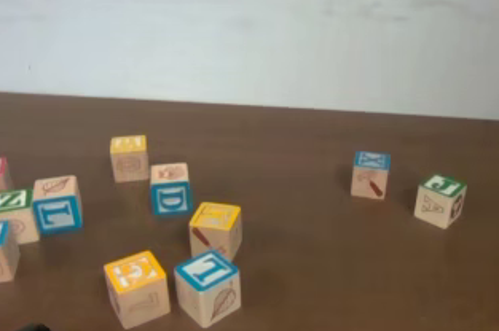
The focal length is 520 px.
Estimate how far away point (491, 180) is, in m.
0.504
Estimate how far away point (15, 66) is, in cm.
62.6
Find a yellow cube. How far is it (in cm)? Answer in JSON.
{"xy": [136, 287], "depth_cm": 31.1}
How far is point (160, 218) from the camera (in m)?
0.424
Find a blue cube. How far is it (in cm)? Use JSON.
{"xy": [206, 287], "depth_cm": 31.2}
